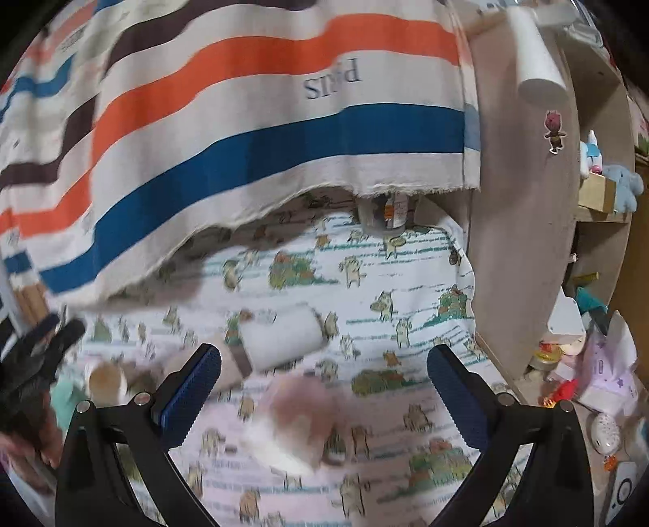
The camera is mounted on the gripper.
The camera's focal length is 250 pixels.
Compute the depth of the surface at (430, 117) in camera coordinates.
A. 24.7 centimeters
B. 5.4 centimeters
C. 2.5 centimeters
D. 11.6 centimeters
A. 24.7 centimeters
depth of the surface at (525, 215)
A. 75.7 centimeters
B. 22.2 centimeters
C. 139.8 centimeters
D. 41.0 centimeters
B. 22.2 centimeters
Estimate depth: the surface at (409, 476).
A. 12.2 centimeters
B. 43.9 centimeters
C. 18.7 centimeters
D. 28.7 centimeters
C. 18.7 centimeters
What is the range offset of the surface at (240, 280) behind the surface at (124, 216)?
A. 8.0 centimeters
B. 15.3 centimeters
B. 15.3 centimeters
